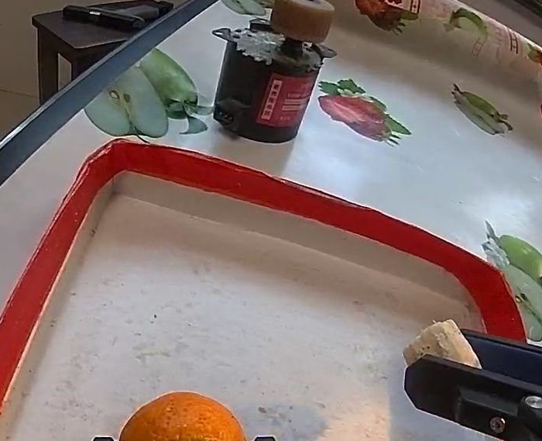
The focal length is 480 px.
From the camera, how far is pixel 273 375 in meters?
0.17

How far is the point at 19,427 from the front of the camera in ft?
0.42

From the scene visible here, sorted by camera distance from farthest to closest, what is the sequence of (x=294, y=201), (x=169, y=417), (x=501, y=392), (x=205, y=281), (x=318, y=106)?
(x=318, y=106), (x=294, y=201), (x=205, y=281), (x=501, y=392), (x=169, y=417)

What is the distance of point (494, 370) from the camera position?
15.5 centimetres

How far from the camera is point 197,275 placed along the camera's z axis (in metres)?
0.20

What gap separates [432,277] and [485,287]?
0.03 meters

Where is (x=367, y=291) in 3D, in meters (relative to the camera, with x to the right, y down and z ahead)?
(0.046, 0.032, 0.220)

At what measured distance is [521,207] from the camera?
35.0 centimetres

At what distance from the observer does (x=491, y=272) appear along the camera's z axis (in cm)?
22.2

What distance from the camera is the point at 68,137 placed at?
0.692ft

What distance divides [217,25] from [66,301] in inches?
11.19

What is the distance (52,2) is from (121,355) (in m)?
1.52

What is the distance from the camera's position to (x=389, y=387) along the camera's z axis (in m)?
0.19

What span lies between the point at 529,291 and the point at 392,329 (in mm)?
132

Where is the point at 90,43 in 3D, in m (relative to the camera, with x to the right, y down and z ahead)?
(-0.367, -0.405, 0.945)

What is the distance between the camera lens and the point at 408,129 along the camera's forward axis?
1.217ft

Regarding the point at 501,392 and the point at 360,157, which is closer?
the point at 501,392

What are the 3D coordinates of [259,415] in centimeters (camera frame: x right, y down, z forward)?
(-0.3, 6.8, 15.9)

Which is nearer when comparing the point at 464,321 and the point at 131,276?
the point at 131,276

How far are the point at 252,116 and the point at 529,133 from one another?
383 millimetres

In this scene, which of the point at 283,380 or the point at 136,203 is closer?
the point at 283,380

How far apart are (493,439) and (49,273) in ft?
0.65

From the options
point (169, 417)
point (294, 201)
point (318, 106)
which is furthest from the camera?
point (318, 106)
